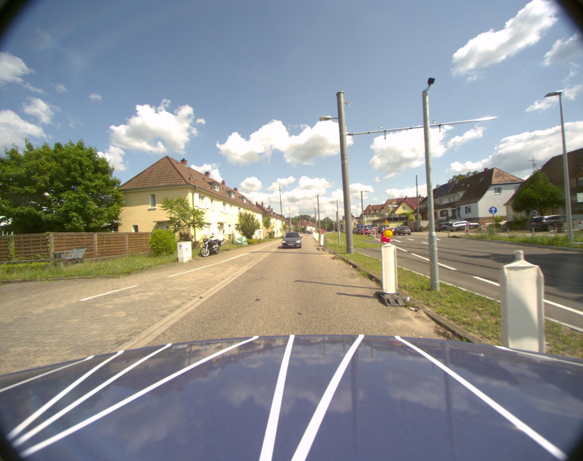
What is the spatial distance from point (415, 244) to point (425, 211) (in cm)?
4090

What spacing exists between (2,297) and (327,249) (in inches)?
638

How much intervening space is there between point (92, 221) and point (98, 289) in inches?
598

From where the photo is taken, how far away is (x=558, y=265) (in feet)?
24.5

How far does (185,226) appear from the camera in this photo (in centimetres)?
1793

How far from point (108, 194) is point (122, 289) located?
16.7 m

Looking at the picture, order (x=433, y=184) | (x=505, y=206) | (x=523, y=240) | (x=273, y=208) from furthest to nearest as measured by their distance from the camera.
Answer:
1. (x=273, y=208)
2. (x=505, y=206)
3. (x=523, y=240)
4. (x=433, y=184)

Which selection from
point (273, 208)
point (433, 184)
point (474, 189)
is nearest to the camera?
point (433, 184)

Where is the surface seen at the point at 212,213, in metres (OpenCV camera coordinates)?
(-9.34, -2.24, 23.82)

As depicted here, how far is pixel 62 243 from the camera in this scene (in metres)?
9.79

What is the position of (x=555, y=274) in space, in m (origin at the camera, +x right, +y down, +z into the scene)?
(7.90, 1.26, 6.16)

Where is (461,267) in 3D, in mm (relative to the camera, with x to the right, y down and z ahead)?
(6702, 1353, 8119)

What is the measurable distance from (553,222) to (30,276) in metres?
36.7

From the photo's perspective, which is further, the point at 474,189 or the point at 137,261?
the point at 474,189

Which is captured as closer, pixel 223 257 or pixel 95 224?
pixel 223 257

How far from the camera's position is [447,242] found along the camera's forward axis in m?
18.0

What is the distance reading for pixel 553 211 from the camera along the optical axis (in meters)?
24.4

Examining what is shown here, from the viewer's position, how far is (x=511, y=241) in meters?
14.5

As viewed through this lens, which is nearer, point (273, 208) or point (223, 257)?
point (223, 257)

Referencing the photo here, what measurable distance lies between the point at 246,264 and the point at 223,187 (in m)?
26.4

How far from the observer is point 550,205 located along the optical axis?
23.1 m

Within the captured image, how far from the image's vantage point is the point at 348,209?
12.4 metres

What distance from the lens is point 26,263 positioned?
923cm
